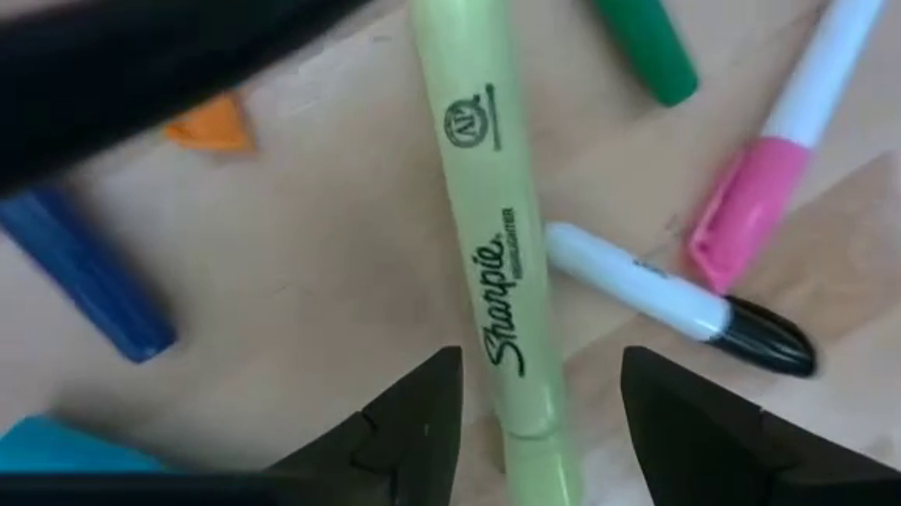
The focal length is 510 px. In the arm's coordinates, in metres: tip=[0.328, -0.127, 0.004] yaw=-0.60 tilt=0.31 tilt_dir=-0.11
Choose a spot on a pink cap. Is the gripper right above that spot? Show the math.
Pink cap: at (778, 156)
Where the gripper would land: (547, 373)
Error right in the image ≈ 0.056 m
Error up in the image ≈ 0.046 m
Image right, in the arm's axes = (cos(yaw), sin(yaw)) = (cos(-0.60), sin(-0.60)) = (0.825, -0.565)
Image up, in the arm's axes = (-sin(yaw), cos(yaw)) = (0.565, 0.825)
Move = error right × image right + error up × image up = 0.056 × (0.825, -0.565) + 0.046 × (0.565, 0.825) = (0.072, 0.006) m
New position = tip + move = (0.328, -0.127) + (0.072, 0.006) = (0.400, -0.121) m
Length of the move = √(0.072² + 0.006²) = 0.072 m
Lined up (within 0.02 m)? 0.072 ≥ 0.02, so no
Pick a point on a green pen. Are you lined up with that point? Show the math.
Green pen: at (654, 49)
Where the gripper would land: (547, 373)
Error right in the image ≈ 0.023 m
Error up in the image ≈ 0.068 m
Image right, in the arm's axes = (cos(yaw), sin(yaw)) = (cos(-0.60), sin(-0.60)) = (0.825, -0.565)
Image up, in the arm's axes = (-sin(yaw), cos(yaw)) = (0.565, 0.825)
Move = error right × image right + error up × image up = 0.023 × (0.825, -0.565) + 0.068 × (0.565, 0.825) = (0.057, 0.043) m
New position = tip + move = (0.328, -0.127) + (0.057, 0.043) = (0.385, -0.084) m
Length of the move = √(0.057² + 0.043²) = 0.071 m
Lined up (within 0.02 m)? 0.071 ≥ 0.02, so no
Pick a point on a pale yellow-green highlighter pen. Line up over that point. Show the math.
Pale yellow-green highlighter pen: at (495, 265)
Where the gripper would land: (547, 373)
Error right in the image ≈ -0.012 m
Error up in the image ≈ 0.025 m
Image right, in the arm's axes = (cos(yaw), sin(yaw)) = (cos(-0.60), sin(-0.60)) = (0.825, -0.565)
Image up, in the arm's axes = (-sin(yaw), cos(yaw)) = (0.565, 0.825)
Move = error right × image right + error up × image up = -0.012 × (0.825, -0.565) + 0.025 × (0.565, 0.825) = (0.004, 0.027) m
New position = tip + move = (0.328, -0.127) + (0.004, 0.027) = (0.332, -0.100) m
Length of the move = √(0.004² + 0.027²) = 0.027 m
Lined up before moving (within 0.02 m)? 0.027 ≥ 0.02, so no
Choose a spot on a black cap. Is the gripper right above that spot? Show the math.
Black cap: at (769, 338)
Where the gripper would land: (547, 373)
Error right in the image ≈ 0.062 m
Error up in the image ≈ 0.001 m
Image right, in the arm's axes = (cos(yaw), sin(yaw)) = (cos(-0.60), sin(-0.60)) = (0.825, -0.565)
Image up, in the arm's axes = (-sin(yaw), cos(yaw)) = (0.565, 0.825)
Move = error right × image right + error up × image up = 0.062 × (0.825, -0.565) + 0.001 × (0.565, 0.825) = (0.052, -0.034) m
New position = tip + move = (0.328, -0.127) + (0.052, -0.034) = (0.380, -0.161) m
Length of the move = √(0.052² + (-0.034)²) = 0.062 m
Lined up (within 0.02 m)? 0.062 ≥ 0.02, so no
